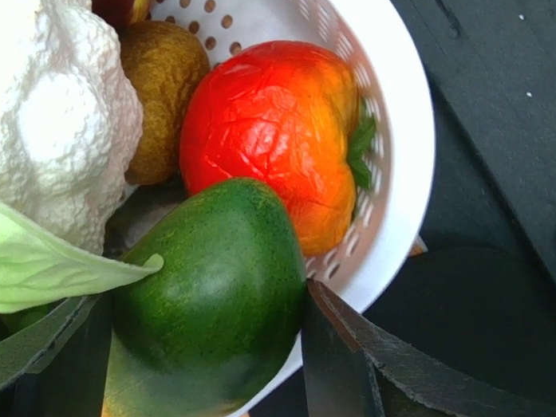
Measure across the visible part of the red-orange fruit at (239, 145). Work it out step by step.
Physical span ≈ 5.9 cm
Edge pixels: (179, 142), (347, 152)
Apparent span = sqrt((347 - 179)^2 + (152 - 142)^2) = 168 px
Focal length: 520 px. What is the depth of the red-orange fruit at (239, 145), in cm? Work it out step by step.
Depth = focal length * physical span / apparent span = 520 * 5.9 / 168 = 18.3 cm
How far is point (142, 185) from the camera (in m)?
0.221
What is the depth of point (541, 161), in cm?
20.7
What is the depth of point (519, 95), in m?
0.203
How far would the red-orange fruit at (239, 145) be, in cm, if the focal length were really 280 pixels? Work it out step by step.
Depth = focal length * physical span / apparent span = 280 * 5.9 / 168 = 9.8 cm
